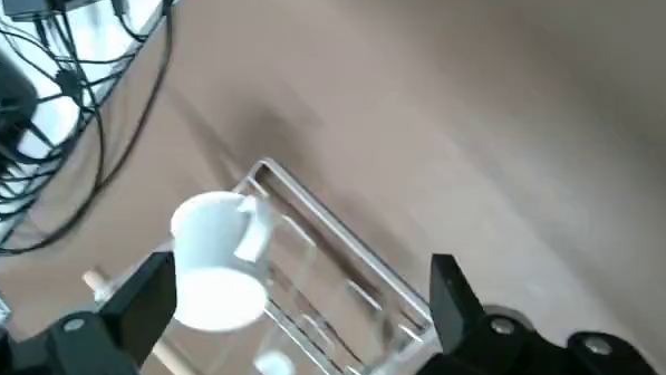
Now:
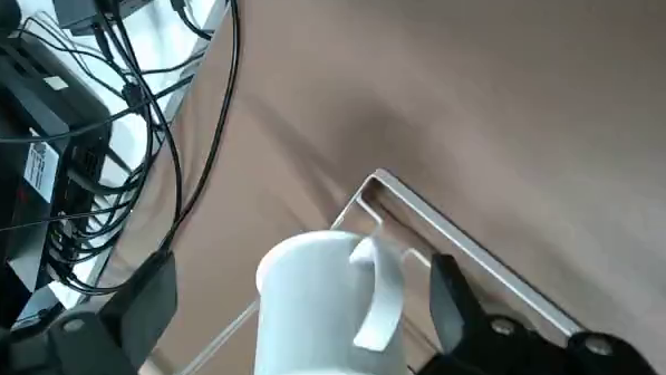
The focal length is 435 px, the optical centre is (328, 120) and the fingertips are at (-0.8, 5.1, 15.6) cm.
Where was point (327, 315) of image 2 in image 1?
[219, 239]
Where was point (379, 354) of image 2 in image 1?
[248, 260]
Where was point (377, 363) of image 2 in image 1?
[246, 265]
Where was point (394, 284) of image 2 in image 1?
[264, 223]
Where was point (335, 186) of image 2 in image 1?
[235, 169]
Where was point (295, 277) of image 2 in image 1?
[201, 217]
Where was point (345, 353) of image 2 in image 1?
[228, 259]
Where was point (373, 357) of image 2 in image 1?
[244, 261]
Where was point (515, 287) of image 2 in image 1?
[355, 246]
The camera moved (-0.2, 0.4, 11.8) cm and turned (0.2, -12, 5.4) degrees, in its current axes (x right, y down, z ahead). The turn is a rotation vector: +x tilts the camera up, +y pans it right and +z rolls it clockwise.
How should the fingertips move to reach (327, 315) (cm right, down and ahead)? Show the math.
In image 1: (219, 239)
Lens distortion: small
Corrected for the turn = (219, 239) rotated by (-0.2, 12, -5.4) degrees = (323, 243)
Disparity in y = 243 - 315 = -72 px
Pixels from centre = 243 - 120 = 123 px
Depth = (focal length × move down - pixels from centre × move ahead) / disparity = (435 × 0.4 - 123 × 11.8) / (-72) = (174 - 1451.4) / (-72) = -1277.4 / (-72) = 17.7 cm
Right of the camera = (x - centre x) × depth / focal length = (327 - 328) × 17.7 / 435 = 0.0 cm
Down from the camera = (y - centre y) × depth / focal length = (315 - 120) × 17.7 / 435 = 7.9 cm
Offset = (right, down, depth) - fingertips = (0.0, 7.9, 17.7) - (-0.8, 5.1, 15.6) = (0.8, 2.8, 2.1) cm
Would the fingertips close on that exact spot? no
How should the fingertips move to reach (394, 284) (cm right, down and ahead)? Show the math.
In image 1: (264, 223)
Lens distortion: small
Corrected for the turn = (264, 223) rotated by (-0.2, 12, -5.4) degrees = (365, 225)
Disparity in y = 225 - 284 = -59 px
Pixels from centre = 225 - 120 = 105 px
Depth = (focal length × move down - pixels from centre × move ahead) / disparity = (435 × 0.4 - 105 × 11.8) / (-59) = (174 - 1239) / (-59) = -1065 / (-59) = 18.1 cm
Right of the camera = (x - centre x) × depth / focal length = (394 - 328) × 18.1 / 435 = 2.7 cm
Down from the camera = (y - centre y) × depth / focal length = (284 - 120) × 18.1 / 435 = 6.8 cm
Offset = (right, down, depth) - fingertips = (2.7, 6.8, 18.1) - (-0.8, 5.1, 15.6) = (3.5, 1.7, 2.5) cm
Would the fingertips close on that exact spot? no
